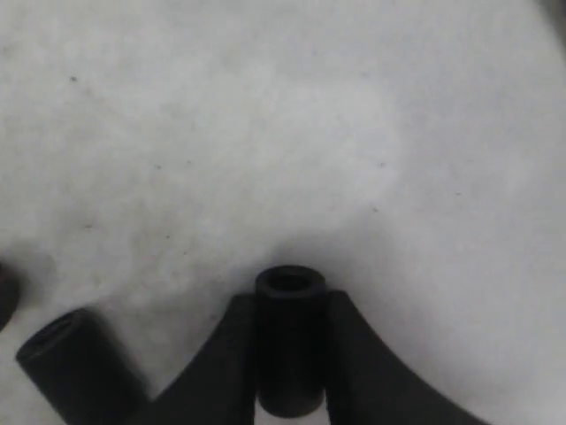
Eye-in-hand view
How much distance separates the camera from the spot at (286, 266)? Around 11.5 cm.
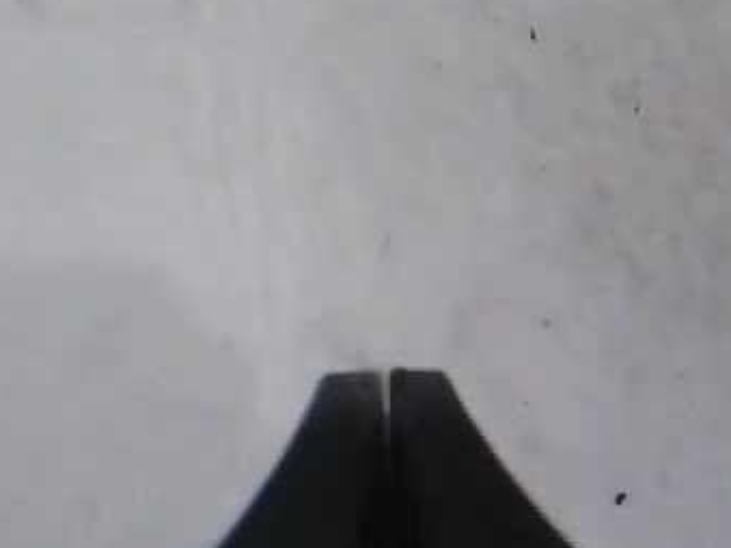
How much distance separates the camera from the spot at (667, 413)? Around 29.4 cm.
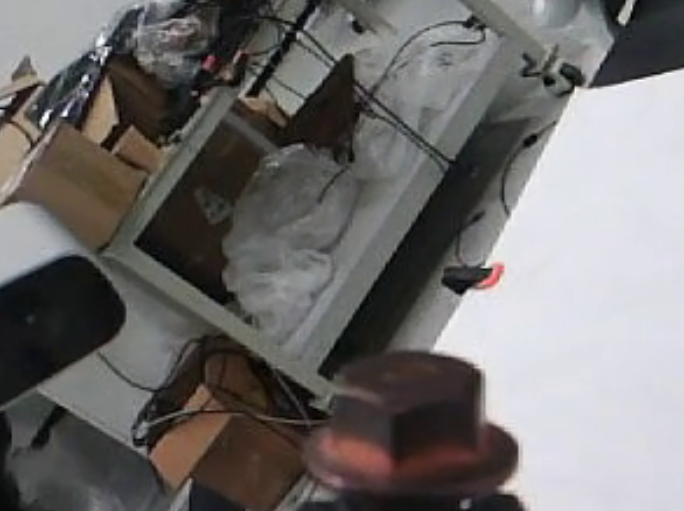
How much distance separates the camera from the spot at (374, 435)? Around 10.1 cm.
